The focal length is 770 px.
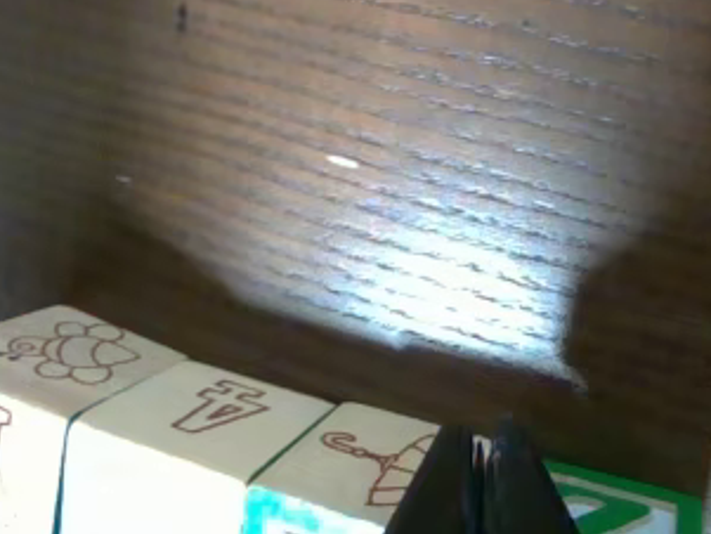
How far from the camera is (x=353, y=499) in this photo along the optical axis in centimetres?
10.7

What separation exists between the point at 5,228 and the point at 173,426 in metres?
0.06

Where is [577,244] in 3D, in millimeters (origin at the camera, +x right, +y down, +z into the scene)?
(33, -3, 112)

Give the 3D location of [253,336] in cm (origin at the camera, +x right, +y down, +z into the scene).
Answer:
(-1.7, 1.2, 14.0)

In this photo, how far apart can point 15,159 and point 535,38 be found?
10.3cm

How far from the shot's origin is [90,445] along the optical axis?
11.9cm

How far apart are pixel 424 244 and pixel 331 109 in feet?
0.09

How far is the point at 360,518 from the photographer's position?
10.3 centimetres

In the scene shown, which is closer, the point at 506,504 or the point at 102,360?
the point at 506,504

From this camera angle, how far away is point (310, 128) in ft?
0.42

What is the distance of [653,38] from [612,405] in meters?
0.06

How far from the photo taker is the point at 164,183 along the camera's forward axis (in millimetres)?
141

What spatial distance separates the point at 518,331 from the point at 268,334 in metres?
0.04

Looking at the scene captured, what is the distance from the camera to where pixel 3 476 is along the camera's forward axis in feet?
0.42

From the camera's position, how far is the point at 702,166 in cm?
10.2

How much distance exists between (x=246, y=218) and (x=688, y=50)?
7.7cm

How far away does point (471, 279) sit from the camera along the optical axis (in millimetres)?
120

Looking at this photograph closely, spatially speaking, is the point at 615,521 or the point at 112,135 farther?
the point at 112,135

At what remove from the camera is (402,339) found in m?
0.13

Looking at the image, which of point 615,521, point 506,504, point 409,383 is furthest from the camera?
point 409,383

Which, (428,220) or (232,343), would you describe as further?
(232,343)

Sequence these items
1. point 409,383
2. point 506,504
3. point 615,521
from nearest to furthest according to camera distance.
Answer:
point 506,504 → point 615,521 → point 409,383

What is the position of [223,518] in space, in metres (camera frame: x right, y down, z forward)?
(-0.017, 0.034, 0.111)
